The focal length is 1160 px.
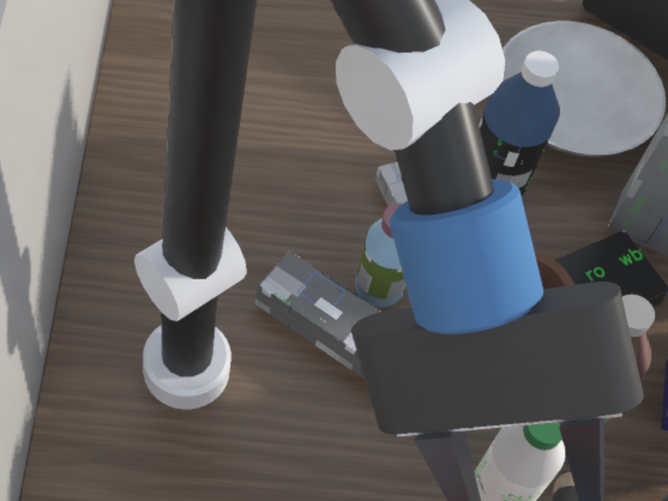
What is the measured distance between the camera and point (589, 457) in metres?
0.624

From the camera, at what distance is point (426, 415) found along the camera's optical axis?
2.099 ft

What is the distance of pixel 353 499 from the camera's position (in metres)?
0.991

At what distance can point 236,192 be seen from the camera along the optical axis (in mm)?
1142

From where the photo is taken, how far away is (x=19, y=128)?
0.823 metres

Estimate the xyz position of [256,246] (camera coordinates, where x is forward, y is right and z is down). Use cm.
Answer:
(111.2, -7.5, -0.4)

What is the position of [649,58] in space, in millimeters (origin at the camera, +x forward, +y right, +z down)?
(1305, 351, -215)

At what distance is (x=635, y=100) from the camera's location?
1247 mm

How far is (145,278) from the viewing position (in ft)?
2.872

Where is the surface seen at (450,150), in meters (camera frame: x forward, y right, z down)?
(0.580, 0.058, -0.050)

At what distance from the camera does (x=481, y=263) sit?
58.4cm

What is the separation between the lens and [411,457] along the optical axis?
3.340 feet

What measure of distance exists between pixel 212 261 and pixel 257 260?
10.35 inches
